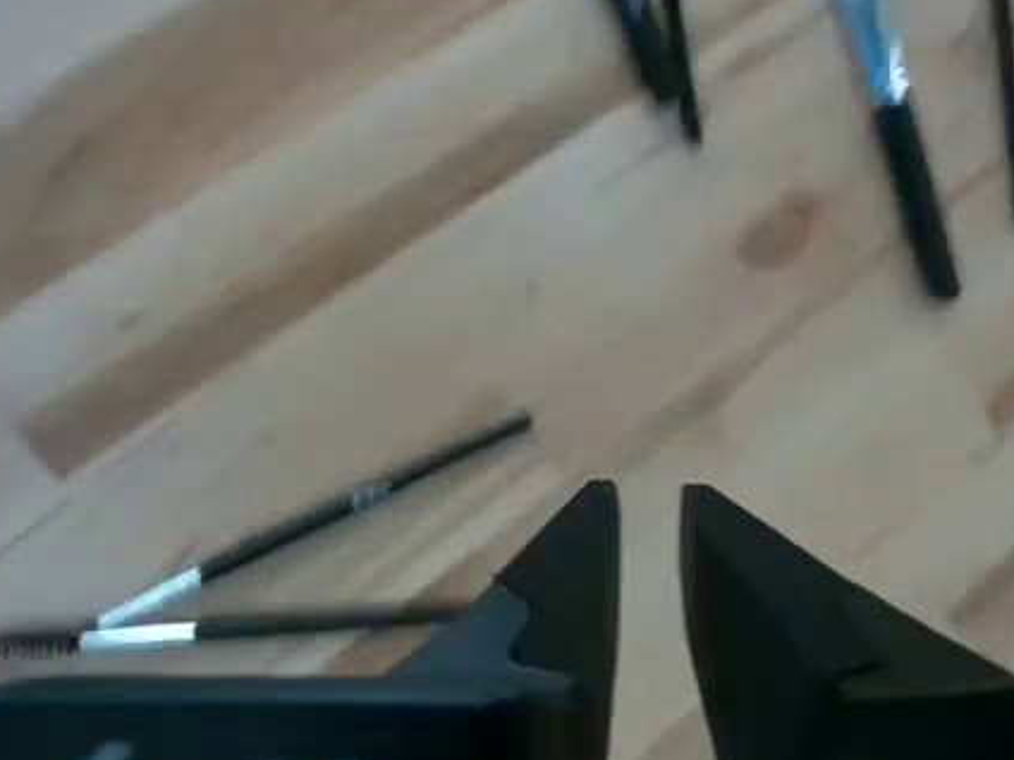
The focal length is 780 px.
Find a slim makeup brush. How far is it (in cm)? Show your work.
Location: (362, 498)
Opposite edges: (96, 624), (530, 417)
Apparent size = sqrt((530 - 96)^2 + (624 - 417)^2) = 481 px
True size: about 13.9 cm
Depth = focal length * true size / apparent size = 780 * 13.9 / 481 = 22.5 cm
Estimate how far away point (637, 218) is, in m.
0.25
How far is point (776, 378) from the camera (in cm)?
26.9
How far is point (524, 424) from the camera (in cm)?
24.8
